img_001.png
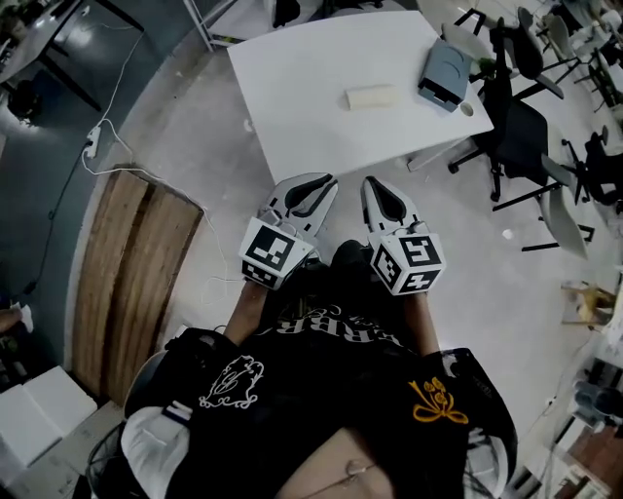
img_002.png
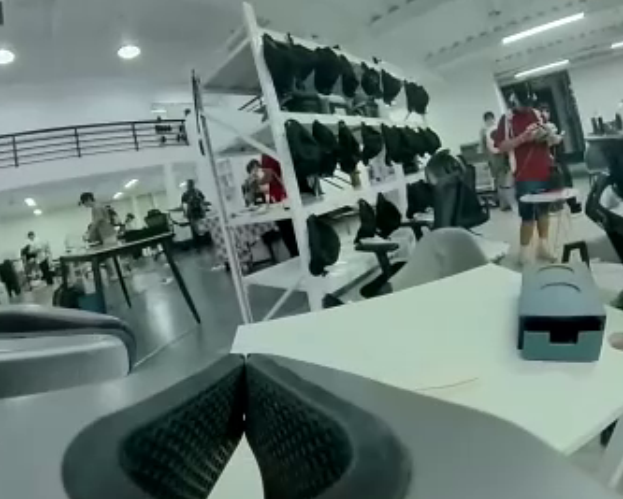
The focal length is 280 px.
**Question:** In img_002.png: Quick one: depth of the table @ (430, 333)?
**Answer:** It's roughly 0.63 meters from the lens.

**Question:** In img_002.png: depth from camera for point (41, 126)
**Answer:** Close to 4.08 meters.

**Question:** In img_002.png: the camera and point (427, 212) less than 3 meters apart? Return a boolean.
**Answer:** True

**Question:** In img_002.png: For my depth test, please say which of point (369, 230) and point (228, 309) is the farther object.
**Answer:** That's point (228, 309).

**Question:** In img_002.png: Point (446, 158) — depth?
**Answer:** Depth: 1.45 meters.

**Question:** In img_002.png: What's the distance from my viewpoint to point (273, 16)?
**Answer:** It's roughly 2.35 meters from the lens.

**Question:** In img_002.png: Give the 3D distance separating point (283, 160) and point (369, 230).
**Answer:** 0.64 meters or so.

